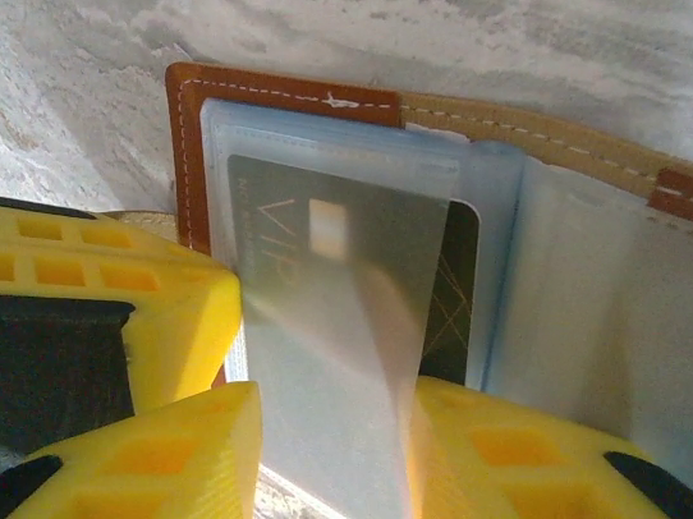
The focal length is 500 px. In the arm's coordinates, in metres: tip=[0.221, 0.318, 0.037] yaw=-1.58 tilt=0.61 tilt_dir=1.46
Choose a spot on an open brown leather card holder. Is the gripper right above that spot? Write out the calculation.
Open brown leather card holder: pixel (287, 91)
Spot straight below the gripper: (361, 370)
Gap right in the image ≈ -0.021 m
Gap up in the image ≈ 0.054 m
Image right, in the arm's axes = (cos(yaw), sin(yaw)) = (cos(-1.58), sin(-1.58)) = (-0.009, -1.000)
Image up, in the arm's axes = (-sin(yaw), cos(yaw)) = (1.000, -0.009)
Move = gap right × image right + gap up × image up = -0.021 × (-0.009, -1.000) + 0.054 × (1.000, -0.009) = (0.054, 0.021) m
Goal = tip + move = (0.221, 0.318) + (0.054, 0.021) = (0.275, 0.339) m
Distance to move = √(0.054² + 0.021²) = 0.058 m
Lined up (within 0.02 m)? 0.058 ≥ 0.02, so no
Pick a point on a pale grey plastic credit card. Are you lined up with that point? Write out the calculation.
Pale grey plastic credit card: pixel (325, 289)
Spot straight below the gripper: (361, 370)
Gap right in the image ≈ -0.008 m
Gap up in the image ≈ 0.017 m
Image right, in the arm's axes = (cos(yaw), sin(yaw)) = (cos(-1.58), sin(-1.58)) = (-0.009, -1.000)
Image up, in the arm's axes = (-sin(yaw), cos(yaw)) = (1.000, -0.009)
Move = gap right × image right + gap up × image up = -0.008 × (-0.009, -1.000) + 0.017 × (1.000, -0.009) = (0.017, 0.008) m
Goal = tip + move = (0.221, 0.318) + (0.017, 0.008) = (0.238, 0.326) m
Distance to move = √(0.017² + 0.008²) = 0.019 m
Lined up (within 0.02 m)? 0.019 < 0.02, so yes
